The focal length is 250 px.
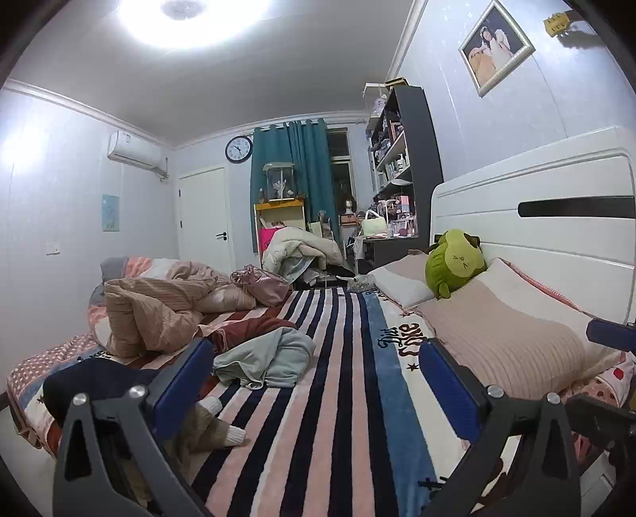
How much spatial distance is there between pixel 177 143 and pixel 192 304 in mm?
3412

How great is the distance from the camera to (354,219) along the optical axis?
3146mm

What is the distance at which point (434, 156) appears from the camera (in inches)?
59.73

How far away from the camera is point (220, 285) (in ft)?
4.073

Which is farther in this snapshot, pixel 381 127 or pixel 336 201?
pixel 336 201

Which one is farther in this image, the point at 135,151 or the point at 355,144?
the point at 355,144

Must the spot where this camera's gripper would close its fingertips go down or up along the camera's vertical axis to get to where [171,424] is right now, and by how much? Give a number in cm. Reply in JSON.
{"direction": "down", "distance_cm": 2.2}

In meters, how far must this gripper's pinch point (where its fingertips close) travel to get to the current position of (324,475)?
0.313

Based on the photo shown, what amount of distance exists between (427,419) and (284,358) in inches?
15.20

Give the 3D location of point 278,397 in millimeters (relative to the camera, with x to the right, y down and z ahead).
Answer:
(-87, 295, 497)

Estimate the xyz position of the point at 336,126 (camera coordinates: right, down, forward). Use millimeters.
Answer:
(286, -2013, 3035)

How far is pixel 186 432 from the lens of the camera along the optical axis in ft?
0.923

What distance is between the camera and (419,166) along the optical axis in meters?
1.537

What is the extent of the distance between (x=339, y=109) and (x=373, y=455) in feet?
11.788

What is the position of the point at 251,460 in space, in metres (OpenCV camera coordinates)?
(-0.109, 0.319, 0.303)

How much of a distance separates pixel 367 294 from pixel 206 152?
3.273 meters

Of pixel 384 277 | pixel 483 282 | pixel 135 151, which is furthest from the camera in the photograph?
pixel 135 151

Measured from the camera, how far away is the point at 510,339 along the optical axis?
0.402 metres

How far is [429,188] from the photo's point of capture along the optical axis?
5.099 ft

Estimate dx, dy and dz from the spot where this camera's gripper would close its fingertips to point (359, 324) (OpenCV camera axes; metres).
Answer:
(0.163, 0.179, 0.780)

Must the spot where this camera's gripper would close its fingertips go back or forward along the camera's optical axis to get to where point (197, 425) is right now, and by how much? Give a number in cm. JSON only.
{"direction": "forward", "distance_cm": 17.2}

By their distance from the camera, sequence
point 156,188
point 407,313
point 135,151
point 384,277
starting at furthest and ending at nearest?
point 156,188, point 135,151, point 384,277, point 407,313

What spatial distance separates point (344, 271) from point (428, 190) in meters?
1.056

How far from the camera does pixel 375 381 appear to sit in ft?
1.738

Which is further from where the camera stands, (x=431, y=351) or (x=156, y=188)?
(x=156, y=188)

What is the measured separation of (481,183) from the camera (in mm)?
909

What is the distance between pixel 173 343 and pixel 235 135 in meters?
3.337
